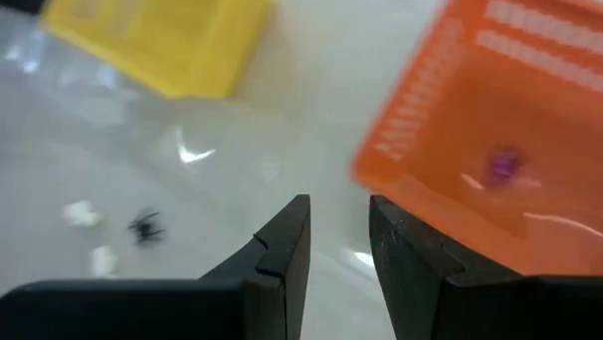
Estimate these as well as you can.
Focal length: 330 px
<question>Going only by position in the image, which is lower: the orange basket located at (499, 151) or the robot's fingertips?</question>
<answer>The robot's fingertips.</answer>
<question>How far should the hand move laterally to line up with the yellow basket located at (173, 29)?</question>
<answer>Left 130 millimeters.</answer>
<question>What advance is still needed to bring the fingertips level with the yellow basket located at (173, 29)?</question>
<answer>Approximately 195 millimeters.</answer>
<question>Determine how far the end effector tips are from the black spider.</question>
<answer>Approximately 219 millimeters.</answer>
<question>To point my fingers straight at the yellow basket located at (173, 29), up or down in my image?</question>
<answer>Up.</answer>
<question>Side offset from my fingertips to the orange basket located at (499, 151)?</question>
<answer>Right 94 millimeters.</answer>
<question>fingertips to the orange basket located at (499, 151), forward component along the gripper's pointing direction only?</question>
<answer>Approximately 79 millimeters.</answer>
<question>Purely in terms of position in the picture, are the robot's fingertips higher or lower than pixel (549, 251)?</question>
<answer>Higher.</answer>
